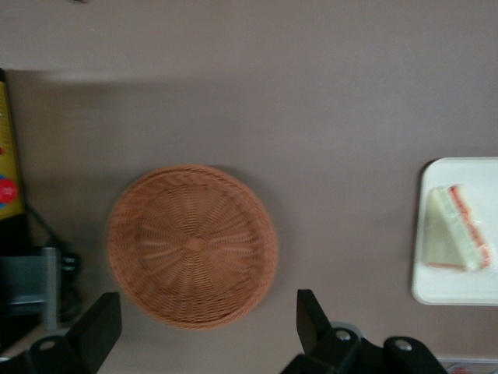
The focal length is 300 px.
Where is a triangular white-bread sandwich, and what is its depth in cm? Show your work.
Position in the image: (455, 241)
Edge pixels: (459, 185), (459, 268)
Size in the image = 268 - 185 = 83 px
True size ≈ 14.3 cm
Depth = focal length × true size / size in the image = 300 × 14.3 / 83 = 51.7 cm
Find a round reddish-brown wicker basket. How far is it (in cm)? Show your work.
Position in the image: (192, 248)
Edge pixels: (107, 247), (277, 247)
Size in the image = 277 - 107 = 170 px
True size ≈ 29.0 cm
Depth = focal length × true size / size in the image = 300 × 29.0 / 170 = 51.2 cm
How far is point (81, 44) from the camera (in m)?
0.515
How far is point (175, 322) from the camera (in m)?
0.541
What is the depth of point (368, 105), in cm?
50.6
